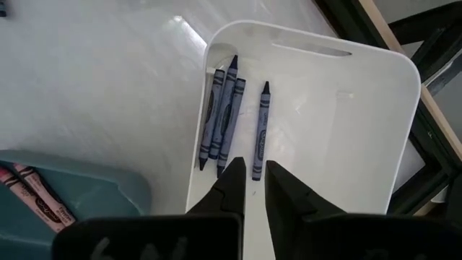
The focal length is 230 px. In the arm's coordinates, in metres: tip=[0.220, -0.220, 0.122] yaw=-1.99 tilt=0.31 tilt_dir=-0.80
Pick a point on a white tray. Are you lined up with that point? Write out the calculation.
White tray: at (339, 116)
Going straight down, the gripper lands at: (229, 142)
Gap right in the image ≈ 0.102 m
Gap up in the image ≈ 0.024 m
Image right, in the arm's axes = (cos(yaw), sin(yaw)) = (cos(-1.99), sin(-1.99)) = (-0.407, -0.913)
Image up, in the arm's axes = (-sin(yaw), cos(yaw)) = (0.913, -0.407)
Move = gap right * image right + gap up * image up = 0.102 * (-0.407, -0.913) + 0.024 * (0.913, -0.407) = (-0.020, -0.103) m
Target = tip + move = (0.220, -0.220) + (-0.020, -0.103) = (0.200, -0.323) m
Length of the move = sqrt((-0.020)^2 + (-0.103)^2) = 0.105 m
Lined up (within 0.02 m)? 0.105 >= 0.02, so no
